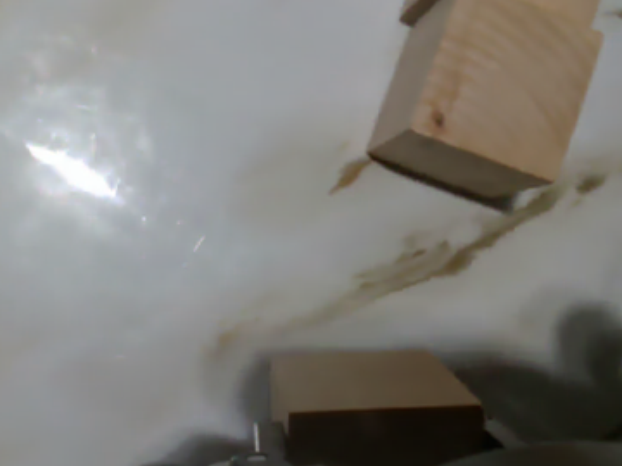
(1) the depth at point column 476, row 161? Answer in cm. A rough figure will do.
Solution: Approximately 25 cm.
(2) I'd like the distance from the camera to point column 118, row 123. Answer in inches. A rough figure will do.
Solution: Depth: 11 in.
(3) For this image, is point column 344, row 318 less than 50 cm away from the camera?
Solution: Yes
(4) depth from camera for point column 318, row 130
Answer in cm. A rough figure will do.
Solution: Roughly 28 cm from the viewpoint.
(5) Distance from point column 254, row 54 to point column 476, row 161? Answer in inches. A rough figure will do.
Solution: Around 3 in.
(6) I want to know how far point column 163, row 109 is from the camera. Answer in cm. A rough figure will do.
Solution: 27 cm, roughly.
